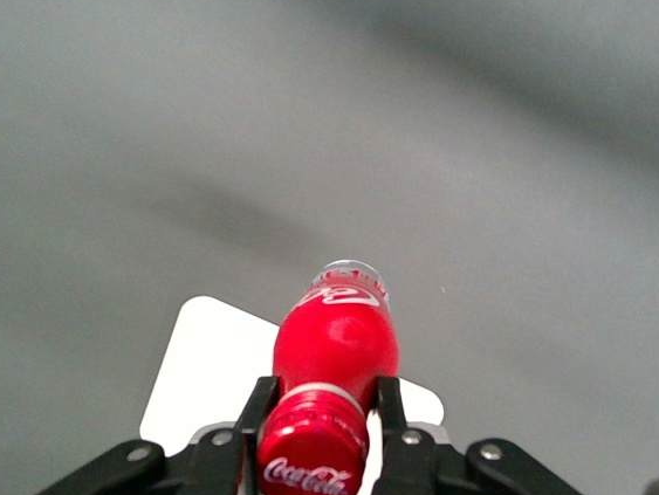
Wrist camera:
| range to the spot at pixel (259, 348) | 24.1 inches |
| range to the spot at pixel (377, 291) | 7.5 inches |
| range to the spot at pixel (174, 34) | 20.5 inches |
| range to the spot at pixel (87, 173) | 22.6 inches |
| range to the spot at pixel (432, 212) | 21.5 inches |
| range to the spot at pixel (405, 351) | 23.6 inches |
